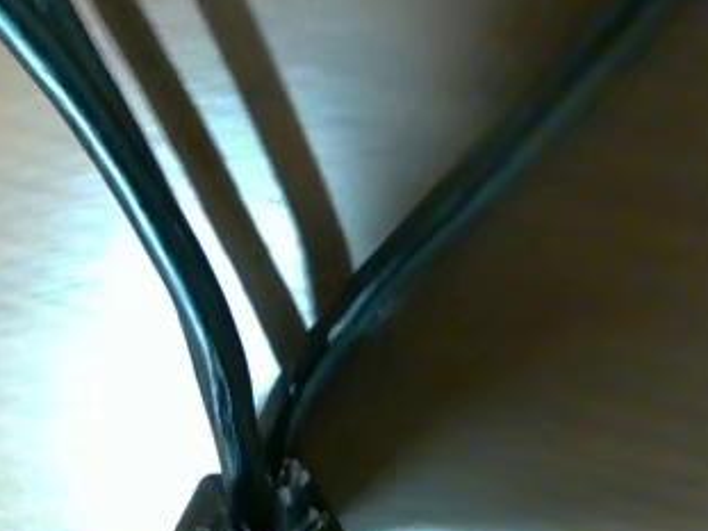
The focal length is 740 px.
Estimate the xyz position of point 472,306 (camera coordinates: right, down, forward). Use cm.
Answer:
(1.2, 0.4, 8.1)

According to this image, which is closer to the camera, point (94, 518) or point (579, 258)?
point (579, 258)

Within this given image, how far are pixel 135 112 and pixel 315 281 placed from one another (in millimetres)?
28

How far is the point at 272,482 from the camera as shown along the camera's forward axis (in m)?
0.087

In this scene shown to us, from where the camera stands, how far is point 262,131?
3.12 inches

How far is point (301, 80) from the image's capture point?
77 millimetres

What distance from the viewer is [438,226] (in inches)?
3.10

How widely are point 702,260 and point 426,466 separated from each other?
1.44 inches

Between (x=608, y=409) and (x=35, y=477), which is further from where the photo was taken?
(x=35, y=477)

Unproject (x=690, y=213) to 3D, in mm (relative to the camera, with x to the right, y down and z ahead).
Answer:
(31, -5, 74)

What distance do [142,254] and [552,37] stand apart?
50 mm

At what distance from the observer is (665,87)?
70 millimetres

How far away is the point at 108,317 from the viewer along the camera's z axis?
92 millimetres

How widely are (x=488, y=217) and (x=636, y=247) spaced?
0.014 metres

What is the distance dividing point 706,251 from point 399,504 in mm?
44

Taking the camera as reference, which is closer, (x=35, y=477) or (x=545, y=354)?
(x=545, y=354)

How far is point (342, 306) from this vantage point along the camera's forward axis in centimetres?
8.4

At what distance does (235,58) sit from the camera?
0.254 ft

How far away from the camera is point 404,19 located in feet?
0.240

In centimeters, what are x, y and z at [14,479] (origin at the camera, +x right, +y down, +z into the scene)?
(-5.1, 3.3, 10.5)
